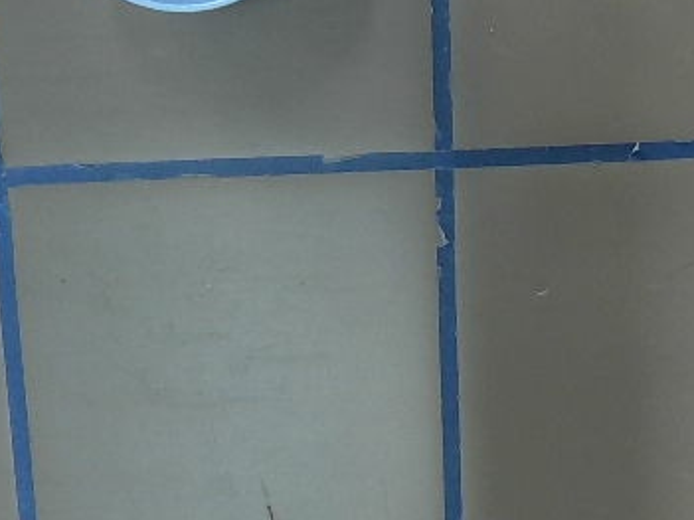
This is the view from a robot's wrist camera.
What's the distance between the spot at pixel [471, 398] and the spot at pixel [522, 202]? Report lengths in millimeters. around 112 millimeters
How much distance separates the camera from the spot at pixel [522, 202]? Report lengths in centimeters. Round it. around 49 centimeters
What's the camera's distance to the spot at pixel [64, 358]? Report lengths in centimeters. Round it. around 52 centimeters
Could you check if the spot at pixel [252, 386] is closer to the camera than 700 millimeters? yes
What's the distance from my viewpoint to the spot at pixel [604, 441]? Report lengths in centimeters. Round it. around 51 centimeters
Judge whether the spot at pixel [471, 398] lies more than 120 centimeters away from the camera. no
